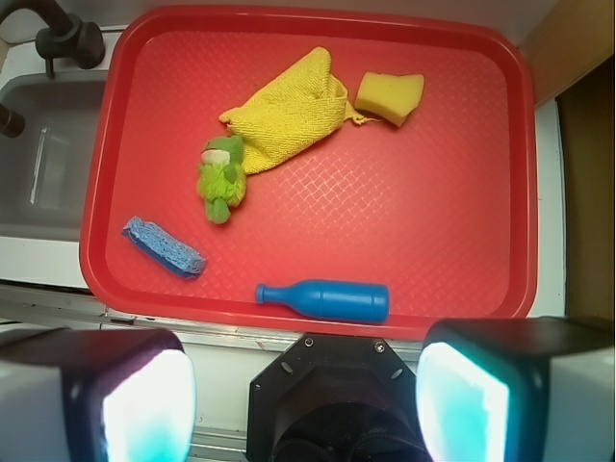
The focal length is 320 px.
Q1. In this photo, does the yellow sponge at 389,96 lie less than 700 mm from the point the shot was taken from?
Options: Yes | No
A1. Yes

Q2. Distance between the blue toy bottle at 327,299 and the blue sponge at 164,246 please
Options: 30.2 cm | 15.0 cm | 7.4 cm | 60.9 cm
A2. 15.0 cm

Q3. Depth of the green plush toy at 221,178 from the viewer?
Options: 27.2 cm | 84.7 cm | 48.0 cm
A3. 27.2 cm

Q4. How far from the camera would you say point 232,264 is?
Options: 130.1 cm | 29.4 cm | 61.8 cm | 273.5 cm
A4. 29.4 cm

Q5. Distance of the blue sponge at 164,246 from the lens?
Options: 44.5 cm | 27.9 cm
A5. 27.9 cm

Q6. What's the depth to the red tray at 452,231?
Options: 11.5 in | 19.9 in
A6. 11.5 in

